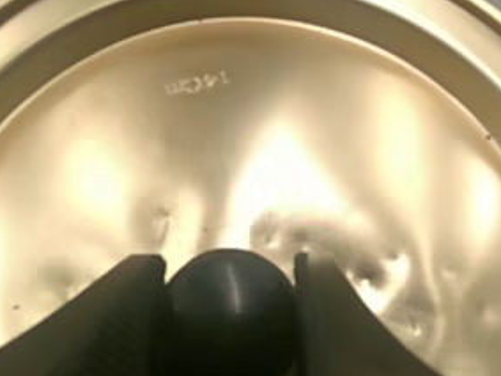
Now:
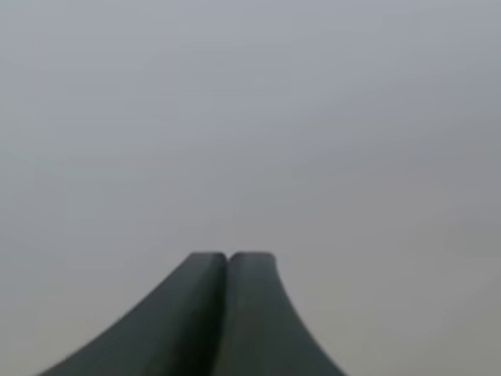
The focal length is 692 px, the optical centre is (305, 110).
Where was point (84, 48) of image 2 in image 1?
out of view
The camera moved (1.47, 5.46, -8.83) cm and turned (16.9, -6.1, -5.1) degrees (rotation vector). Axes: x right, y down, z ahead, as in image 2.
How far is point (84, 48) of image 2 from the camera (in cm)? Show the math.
In image 1: out of view, so can't triangulate
Depth ≈ 38.8 cm
